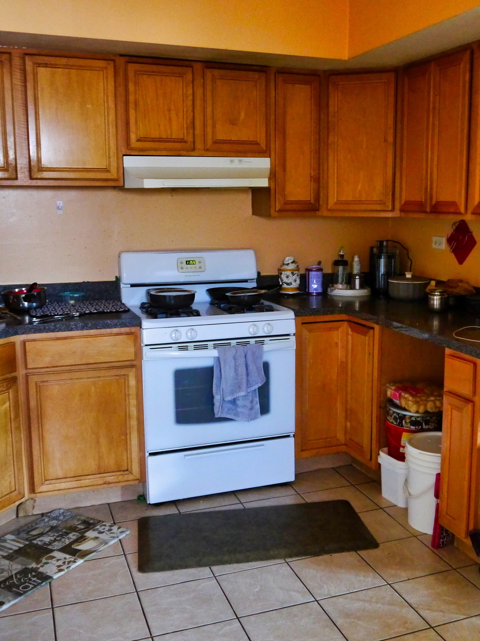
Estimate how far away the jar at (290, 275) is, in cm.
407.2
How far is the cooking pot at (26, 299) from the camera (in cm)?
348.5
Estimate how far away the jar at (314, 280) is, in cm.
408.4
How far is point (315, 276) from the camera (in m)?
4.03
